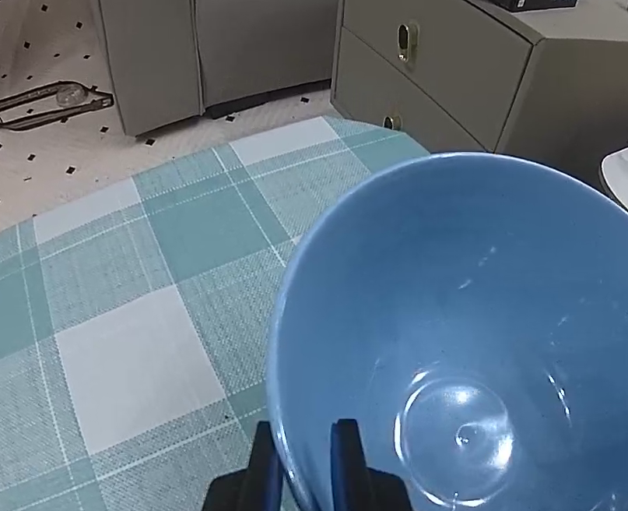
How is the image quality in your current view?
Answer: The view is fairly well lit and mostly clear, with bright reflections on the shiny bowl and a slightly soft look overall.
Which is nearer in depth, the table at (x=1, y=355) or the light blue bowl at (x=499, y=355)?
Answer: light blue bowl
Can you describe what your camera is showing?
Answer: My dark gripper fingers are at the rim of a tilted, glossy bowl above a table with a checked cloth, with drawers and a speckled floor in the background.
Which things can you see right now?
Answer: I can see a blue bowl, a teal and white checked tablecloth, my gripper fingers, grey-green cabinets with drawers, and a light floor with dark spots.
